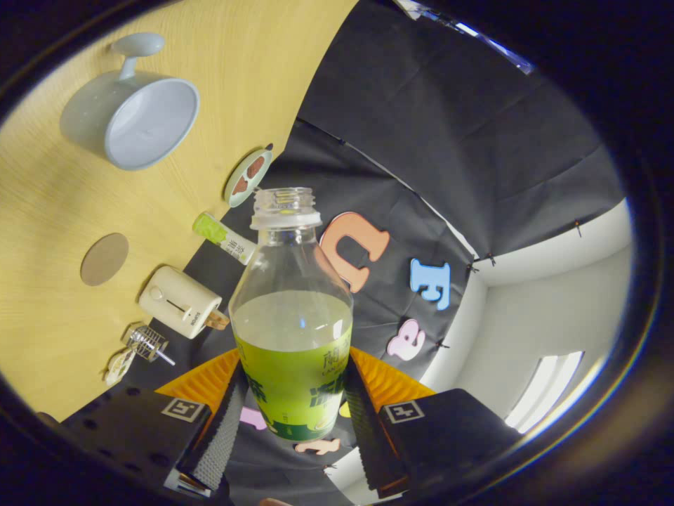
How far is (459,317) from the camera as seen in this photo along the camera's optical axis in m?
1.317

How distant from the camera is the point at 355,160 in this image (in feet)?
3.151

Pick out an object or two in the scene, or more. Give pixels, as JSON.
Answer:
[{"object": "light wooden table", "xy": [33, 210]}, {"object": "clear plastic bottle", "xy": [294, 316]}]

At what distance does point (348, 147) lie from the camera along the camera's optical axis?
949 millimetres

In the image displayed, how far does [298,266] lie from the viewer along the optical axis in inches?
4.09

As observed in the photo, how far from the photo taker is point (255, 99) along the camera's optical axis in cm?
35.8

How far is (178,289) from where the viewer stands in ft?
1.358

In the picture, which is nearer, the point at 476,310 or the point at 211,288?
the point at 211,288

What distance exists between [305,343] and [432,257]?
3.824 feet

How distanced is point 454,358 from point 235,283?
1.557 metres

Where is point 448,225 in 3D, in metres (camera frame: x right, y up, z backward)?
(0.656, 0.179, -1.198)

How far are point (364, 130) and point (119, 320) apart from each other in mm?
1170

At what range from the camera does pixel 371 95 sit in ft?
2.256

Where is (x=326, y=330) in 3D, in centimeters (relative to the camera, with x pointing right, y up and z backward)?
(-0.4, -4.1, -9.8)

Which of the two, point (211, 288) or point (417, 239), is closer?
point (211, 288)

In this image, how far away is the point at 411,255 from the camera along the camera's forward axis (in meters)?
1.070

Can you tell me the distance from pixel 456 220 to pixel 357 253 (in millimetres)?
650

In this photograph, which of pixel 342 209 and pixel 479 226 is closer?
pixel 342 209
